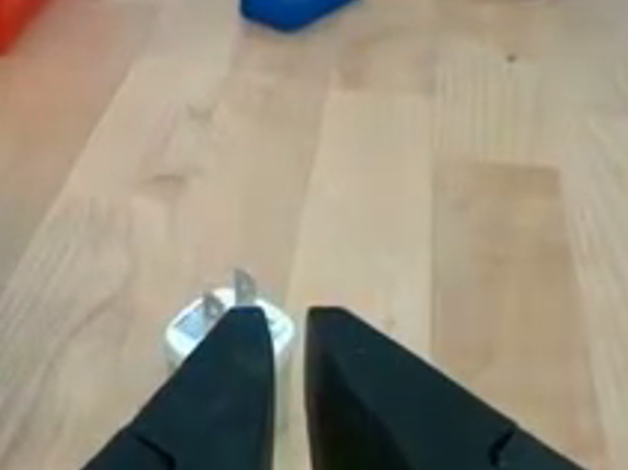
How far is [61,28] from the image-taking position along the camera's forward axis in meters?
0.477

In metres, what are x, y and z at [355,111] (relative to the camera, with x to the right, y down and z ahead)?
(0.016, -0.054, 0.420)

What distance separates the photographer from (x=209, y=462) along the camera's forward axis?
0.070 m

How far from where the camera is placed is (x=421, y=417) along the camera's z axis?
0.261ft

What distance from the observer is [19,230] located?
342 millimetres

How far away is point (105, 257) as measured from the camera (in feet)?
1.097

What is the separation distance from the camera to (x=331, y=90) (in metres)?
0.434

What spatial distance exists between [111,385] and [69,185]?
108 millimetres

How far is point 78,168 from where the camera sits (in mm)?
376

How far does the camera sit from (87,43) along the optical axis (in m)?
0.462

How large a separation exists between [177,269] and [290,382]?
0.064m

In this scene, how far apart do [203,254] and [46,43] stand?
0.606 ft

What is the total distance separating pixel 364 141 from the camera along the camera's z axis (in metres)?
0.401

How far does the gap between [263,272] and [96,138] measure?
11.0 centimetres

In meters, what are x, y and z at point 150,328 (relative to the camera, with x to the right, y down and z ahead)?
(-0.053, 0.030, 0.307)

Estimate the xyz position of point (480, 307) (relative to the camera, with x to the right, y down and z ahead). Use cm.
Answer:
(5.2, 2.3, 32.3)

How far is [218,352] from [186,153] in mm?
304

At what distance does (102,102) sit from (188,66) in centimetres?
5.1
